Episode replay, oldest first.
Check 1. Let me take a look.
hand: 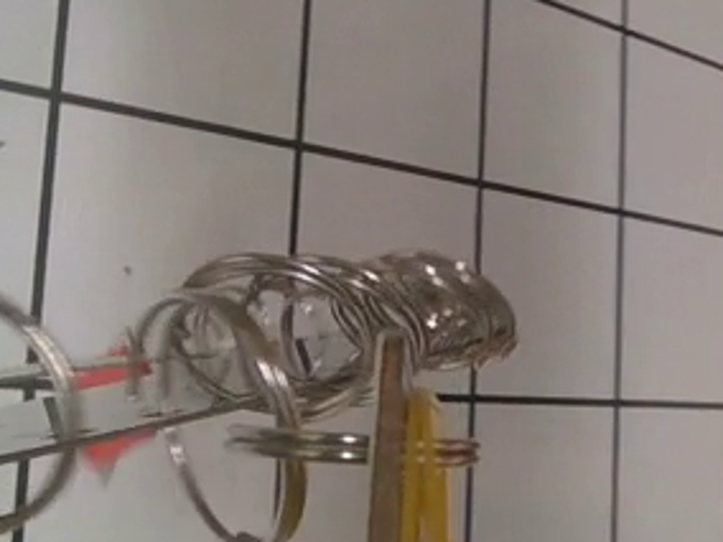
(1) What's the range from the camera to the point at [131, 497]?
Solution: about 0.36 metres
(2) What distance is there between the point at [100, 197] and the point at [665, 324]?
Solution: about 0.32 metres
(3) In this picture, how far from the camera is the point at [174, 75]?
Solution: about 0.38 metres
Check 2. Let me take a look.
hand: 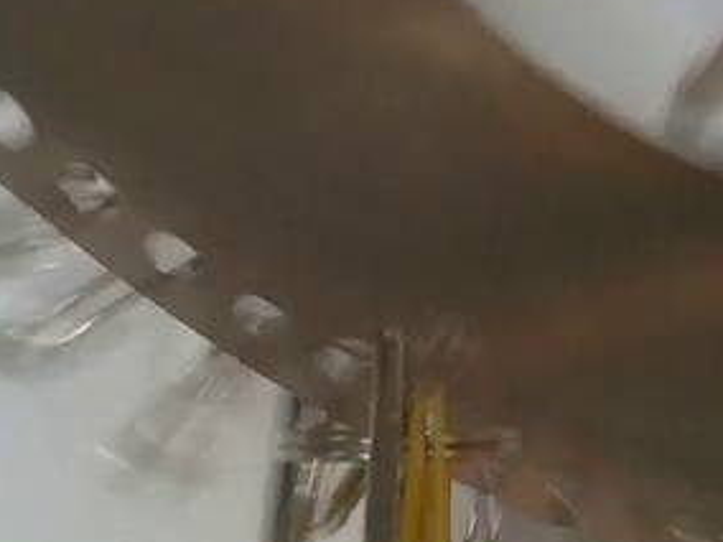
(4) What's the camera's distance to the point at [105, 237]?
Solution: about 0.14 metres
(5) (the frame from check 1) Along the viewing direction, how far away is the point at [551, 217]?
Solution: about 0.49 metres
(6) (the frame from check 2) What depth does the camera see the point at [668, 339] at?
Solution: about 0.15 metres
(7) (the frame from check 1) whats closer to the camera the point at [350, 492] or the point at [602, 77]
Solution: the point at [350, 492]
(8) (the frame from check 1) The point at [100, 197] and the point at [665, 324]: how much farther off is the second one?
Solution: about 0.18 metres
